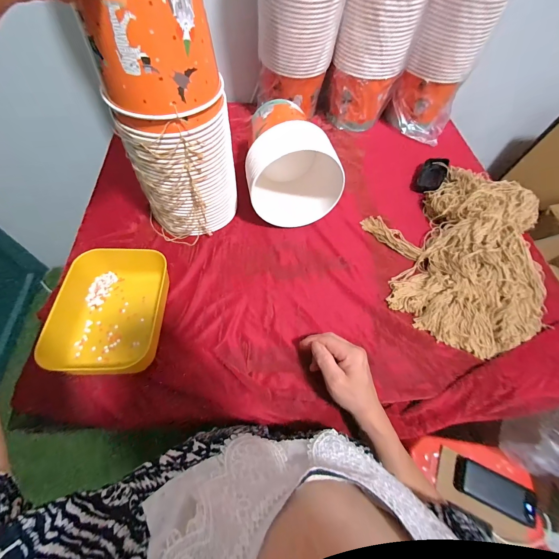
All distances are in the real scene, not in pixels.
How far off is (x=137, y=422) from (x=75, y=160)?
777 millimetres

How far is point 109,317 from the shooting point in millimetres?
445

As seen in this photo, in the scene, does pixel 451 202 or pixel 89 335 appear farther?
pixel 451 202

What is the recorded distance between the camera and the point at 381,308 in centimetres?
48.3

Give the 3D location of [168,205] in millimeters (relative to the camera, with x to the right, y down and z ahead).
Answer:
(-190, -128, 477)

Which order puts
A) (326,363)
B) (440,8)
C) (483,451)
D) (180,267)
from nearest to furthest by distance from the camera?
(326,363), (180,267), (440,8), (483,451)

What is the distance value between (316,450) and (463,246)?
17.22 inches

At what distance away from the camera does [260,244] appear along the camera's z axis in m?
0.543

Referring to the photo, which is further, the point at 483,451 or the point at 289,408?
the point at 483,451

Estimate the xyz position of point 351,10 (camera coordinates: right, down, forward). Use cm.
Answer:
(14.3, -53.8, 55.5)

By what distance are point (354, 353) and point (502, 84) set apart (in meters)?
1.319

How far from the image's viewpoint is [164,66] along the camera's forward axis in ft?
1.015

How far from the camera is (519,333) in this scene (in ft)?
1.483

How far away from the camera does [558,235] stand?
1191 mm

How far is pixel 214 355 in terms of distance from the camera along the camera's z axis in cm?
42.7

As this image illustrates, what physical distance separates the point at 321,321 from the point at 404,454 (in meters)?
0.214

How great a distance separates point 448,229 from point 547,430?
0.462 m

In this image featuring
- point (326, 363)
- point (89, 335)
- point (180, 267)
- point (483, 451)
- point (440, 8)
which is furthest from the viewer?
point (483, 451)

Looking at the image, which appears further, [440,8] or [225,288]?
[440,8]

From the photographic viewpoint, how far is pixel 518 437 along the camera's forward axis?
0.620 metres

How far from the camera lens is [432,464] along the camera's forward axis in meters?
0.680

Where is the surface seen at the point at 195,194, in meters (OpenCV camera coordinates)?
(-0.138, -0.139, 0.453)

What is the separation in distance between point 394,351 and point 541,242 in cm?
135.2
